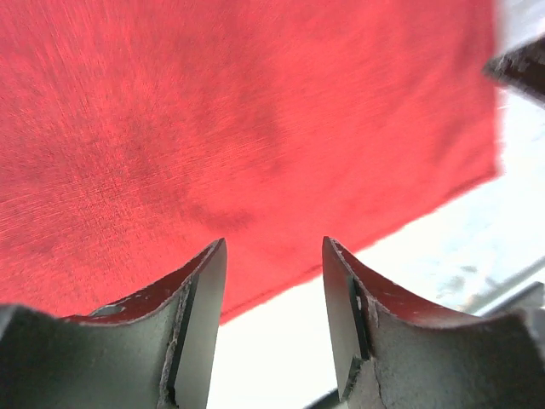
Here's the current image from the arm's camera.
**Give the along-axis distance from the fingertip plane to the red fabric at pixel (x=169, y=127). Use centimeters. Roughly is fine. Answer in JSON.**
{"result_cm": 10}

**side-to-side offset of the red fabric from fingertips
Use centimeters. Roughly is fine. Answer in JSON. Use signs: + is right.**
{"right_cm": -7}

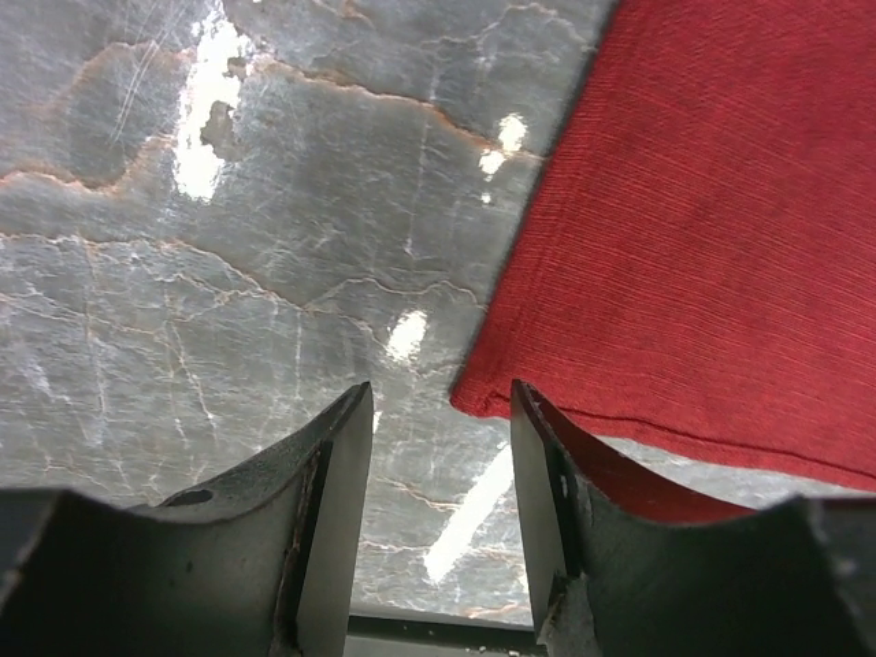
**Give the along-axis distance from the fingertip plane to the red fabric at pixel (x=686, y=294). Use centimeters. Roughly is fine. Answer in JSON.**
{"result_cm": 3}

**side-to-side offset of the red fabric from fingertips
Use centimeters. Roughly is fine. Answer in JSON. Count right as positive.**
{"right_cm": 7}

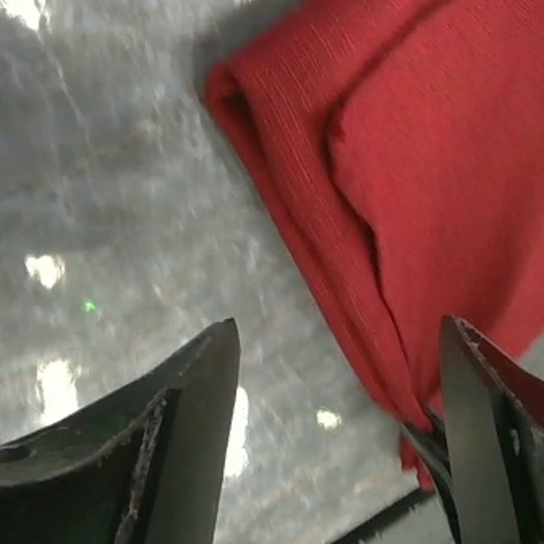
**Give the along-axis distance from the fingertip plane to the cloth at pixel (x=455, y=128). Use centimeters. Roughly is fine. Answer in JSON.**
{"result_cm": 8}

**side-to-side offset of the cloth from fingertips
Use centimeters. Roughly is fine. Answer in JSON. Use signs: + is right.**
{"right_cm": 4}

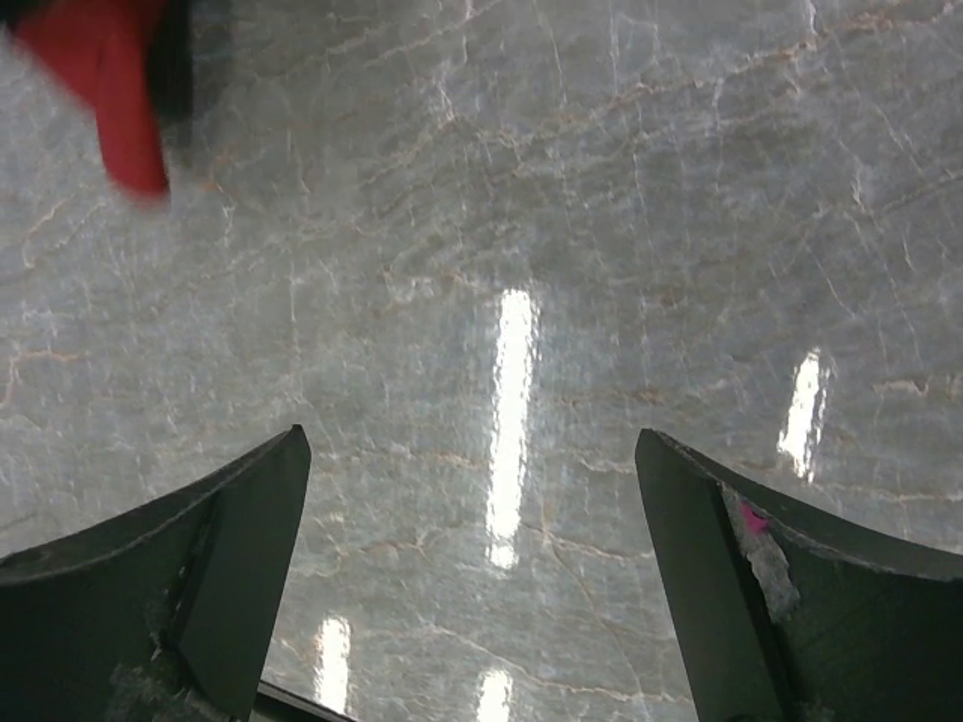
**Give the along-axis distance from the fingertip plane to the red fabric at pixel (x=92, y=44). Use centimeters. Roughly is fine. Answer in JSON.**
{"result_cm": 21}

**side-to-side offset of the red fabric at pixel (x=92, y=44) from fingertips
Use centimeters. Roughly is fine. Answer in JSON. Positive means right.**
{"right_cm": -17}

